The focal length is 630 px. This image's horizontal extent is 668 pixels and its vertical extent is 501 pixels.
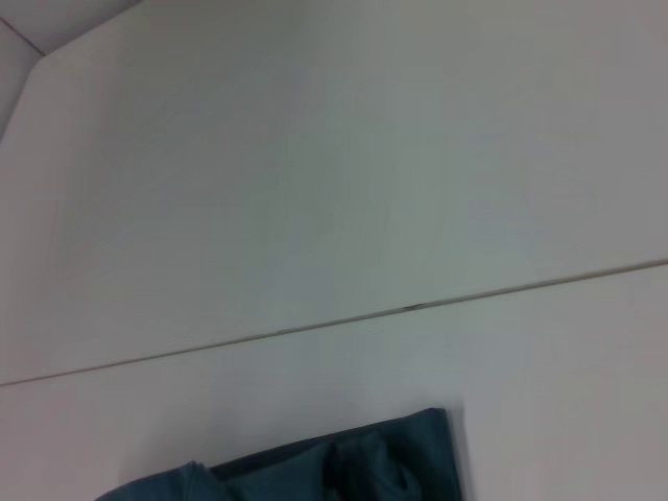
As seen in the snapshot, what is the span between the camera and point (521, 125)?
0.463 meters

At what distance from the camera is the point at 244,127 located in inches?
25.78

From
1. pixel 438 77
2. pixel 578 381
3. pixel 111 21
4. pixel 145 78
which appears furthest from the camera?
pixel 111 21

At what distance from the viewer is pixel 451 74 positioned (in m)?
0.528

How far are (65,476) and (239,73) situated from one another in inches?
17.44

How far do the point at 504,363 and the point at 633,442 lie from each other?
0.267ft

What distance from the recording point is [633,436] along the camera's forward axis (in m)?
0.327

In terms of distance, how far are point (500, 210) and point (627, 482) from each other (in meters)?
0.190

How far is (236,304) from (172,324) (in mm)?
72

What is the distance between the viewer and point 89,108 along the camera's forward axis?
2.900 ft

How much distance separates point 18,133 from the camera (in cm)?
98.3

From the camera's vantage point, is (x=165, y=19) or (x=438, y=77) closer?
(x=438, y=77)

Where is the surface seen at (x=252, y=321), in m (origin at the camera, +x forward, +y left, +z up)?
(0.515, 0.072, -0.057)

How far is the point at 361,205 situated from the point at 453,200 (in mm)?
82

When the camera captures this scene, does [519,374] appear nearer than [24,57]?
Yes

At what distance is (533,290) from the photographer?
0.395 meters

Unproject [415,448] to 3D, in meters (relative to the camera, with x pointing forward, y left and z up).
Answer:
(0.379, -0.045, -0.117)

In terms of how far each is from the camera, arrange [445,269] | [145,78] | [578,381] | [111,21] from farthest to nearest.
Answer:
[111,21]
[145,78]
[445,269]
[578,381]

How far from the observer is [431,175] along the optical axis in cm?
48.7

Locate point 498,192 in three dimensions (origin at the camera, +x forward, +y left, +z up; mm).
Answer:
(445, -111, 42)

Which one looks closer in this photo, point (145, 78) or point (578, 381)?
point (578, 381)

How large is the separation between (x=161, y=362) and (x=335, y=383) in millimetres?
187

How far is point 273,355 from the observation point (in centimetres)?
48.4
